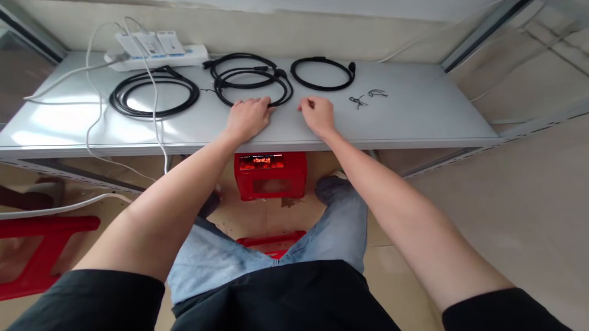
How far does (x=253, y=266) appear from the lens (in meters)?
0.484

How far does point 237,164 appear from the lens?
2.255 ft

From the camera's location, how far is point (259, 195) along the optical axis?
948mm

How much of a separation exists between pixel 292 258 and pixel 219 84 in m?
0.616

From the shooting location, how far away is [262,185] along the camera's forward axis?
1.061 metres

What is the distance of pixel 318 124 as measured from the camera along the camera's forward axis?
1.207ft

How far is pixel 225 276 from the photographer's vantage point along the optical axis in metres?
0.443

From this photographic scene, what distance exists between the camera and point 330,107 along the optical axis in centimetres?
38.1

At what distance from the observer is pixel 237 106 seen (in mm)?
391

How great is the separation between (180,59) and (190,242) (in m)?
0.615

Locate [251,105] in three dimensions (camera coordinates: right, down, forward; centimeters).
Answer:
(-8.5, -16.1, 37.7)

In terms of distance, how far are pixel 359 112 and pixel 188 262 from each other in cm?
63.3

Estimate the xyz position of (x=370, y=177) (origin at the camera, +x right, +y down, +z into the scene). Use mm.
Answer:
(108, 22, 268)

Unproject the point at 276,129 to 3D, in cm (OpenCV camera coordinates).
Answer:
(-4.0, -11.0, 42.4)

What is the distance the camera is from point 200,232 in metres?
0.519
